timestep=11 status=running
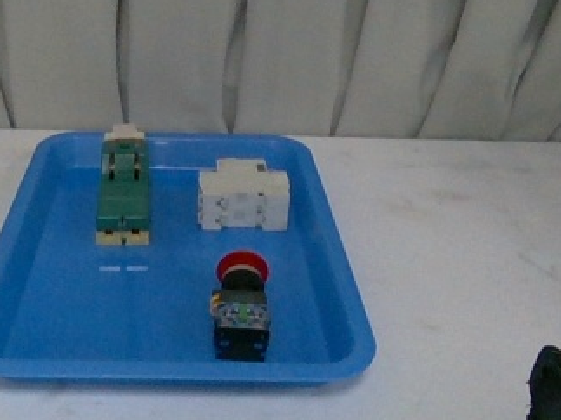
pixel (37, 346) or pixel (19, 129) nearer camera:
pixel (37, 346)
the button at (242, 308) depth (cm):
46.6
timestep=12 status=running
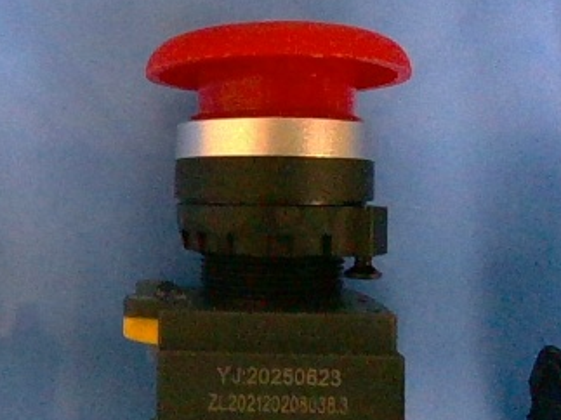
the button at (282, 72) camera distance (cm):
9.1
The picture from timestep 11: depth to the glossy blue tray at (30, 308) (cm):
49.0
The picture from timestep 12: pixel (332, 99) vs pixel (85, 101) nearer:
pixel (332, 99)
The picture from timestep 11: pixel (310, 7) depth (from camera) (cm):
67.4
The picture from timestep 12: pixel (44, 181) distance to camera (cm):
11.7
